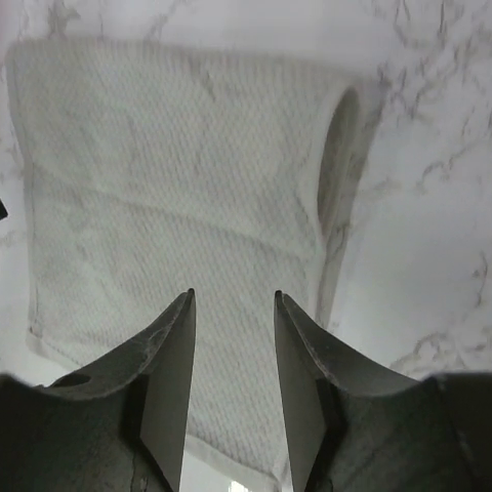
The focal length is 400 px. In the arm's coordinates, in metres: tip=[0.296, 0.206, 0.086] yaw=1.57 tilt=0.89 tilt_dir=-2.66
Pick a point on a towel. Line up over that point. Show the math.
Towel: at (185, 168)
Going straight down, the gripper lands at: (303, 273)
Error right in the picture ≈ -0.075 m
Error up in the picture ≈ 0.058 m
Picture right, in the arm's axes = (cos(yaw), sin(yaw)) = (cos(1.57), sin(1.57)) = (0.001, 1.000)
Picture up, in the arm's axes = (-sin(yaw), cos(yaw)) = (-1.000, 0.001)
Move = error right × picture right + error up × picture up = -0.075 × (0.001, 1.000) + 0.058 × (-1.000, 0.001) = (-0.058, -0.075) m
Target = tip + move = (0.296, 0.206) + (-0.058, -0.075) = (0.238, 0.131) m
Distance to move = √((-0.058)² + (-0.075)²) = 0.095 m
Lined up already (within 0.02 m)? 0.095 ≥ 0.02, so no
